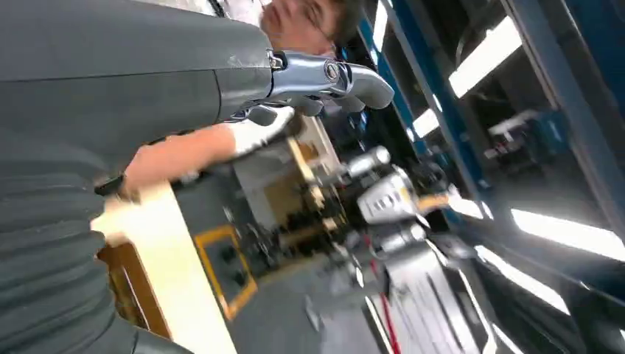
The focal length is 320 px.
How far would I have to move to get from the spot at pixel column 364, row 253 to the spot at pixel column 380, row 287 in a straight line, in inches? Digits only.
57.3
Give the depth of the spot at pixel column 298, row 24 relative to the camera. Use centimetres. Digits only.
73.4
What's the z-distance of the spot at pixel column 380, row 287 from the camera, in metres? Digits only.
3.475
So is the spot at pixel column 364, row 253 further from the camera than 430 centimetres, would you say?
Nope
